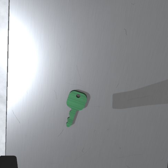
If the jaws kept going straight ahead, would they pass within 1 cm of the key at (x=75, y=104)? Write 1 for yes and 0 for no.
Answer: 0
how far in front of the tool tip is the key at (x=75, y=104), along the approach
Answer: Roughly 71 mm.
